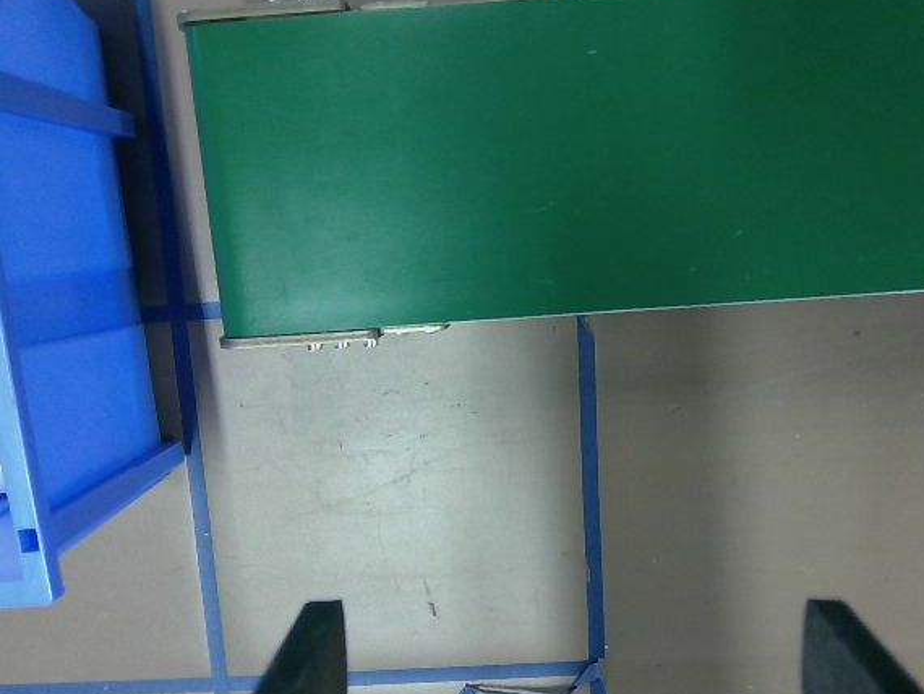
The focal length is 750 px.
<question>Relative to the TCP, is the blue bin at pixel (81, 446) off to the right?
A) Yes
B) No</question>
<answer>B</answer>
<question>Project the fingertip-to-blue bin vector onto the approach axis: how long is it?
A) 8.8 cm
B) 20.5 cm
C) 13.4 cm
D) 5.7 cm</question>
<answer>B</answer>
